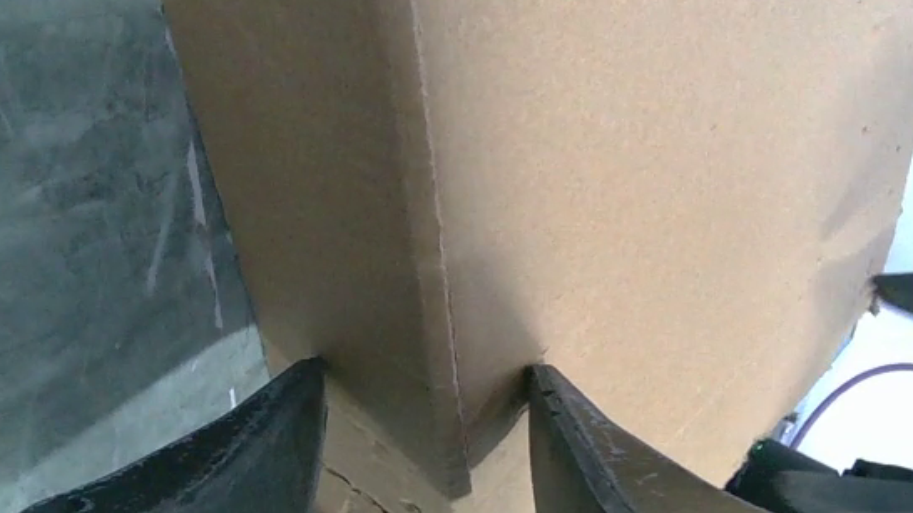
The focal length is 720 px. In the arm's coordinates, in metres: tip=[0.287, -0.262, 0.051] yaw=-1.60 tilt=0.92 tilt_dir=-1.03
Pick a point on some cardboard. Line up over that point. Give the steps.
Cardboard: at (557, 94)
Spot straight below the gripper: (425, 374)
Error right in the picture ≈ 0.009 m
Error up in the picture ≈ 0.059 m
Picture right, in the arm's axes = (cos(yaw), sin(yaw)) = (cos(-1.60), sin(-1.60)) = (-0.029, -1.000)
Picture up, in the arm's axes = (-sin(yaw), cos(yaw)) = (1.000, -0.029)
Move = error right × picture right + error up × picture up = 0.009 × (-0.029, -1.000) + 0.059 × (1.000, -0.029) = (0.059, -0.011) m
Goal = tip + move = (0.287, -0.262) + (0.059, -0.011) = (0.346, -0.273) m
Distance to move = √(0.059² + (-0.011)²) = 0.060 m
Lined up before moving (within 0.02 m)? 0.060 ≥ 0.02, so no
